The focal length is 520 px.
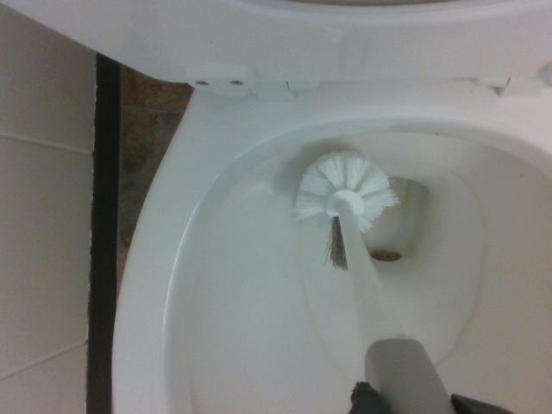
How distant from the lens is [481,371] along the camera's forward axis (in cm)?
43.1

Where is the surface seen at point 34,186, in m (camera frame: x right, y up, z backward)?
(-0.257, 0.016, -0.560)

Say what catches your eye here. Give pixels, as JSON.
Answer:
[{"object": "white brush", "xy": [345, 200]}]

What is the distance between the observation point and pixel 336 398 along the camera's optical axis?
1.508 ft

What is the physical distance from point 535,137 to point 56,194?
19.48 inches

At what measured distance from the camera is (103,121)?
69.4 centimetres

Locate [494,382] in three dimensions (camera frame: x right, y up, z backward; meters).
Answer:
(0.172, -0.143, -0.418)

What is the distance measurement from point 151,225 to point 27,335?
300 mm

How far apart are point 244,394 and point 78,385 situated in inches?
12.66

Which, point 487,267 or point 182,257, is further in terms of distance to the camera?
point 487,267

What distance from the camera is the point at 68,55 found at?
628 millimetres

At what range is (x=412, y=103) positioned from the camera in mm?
307

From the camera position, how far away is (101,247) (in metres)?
0.684

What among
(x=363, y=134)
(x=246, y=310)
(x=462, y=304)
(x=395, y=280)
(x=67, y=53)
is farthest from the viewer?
(x=67, y=53)

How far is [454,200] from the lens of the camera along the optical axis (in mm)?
492

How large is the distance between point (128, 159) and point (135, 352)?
45.3 cm

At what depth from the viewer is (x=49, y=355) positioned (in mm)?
578

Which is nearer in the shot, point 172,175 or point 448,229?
point 172,175
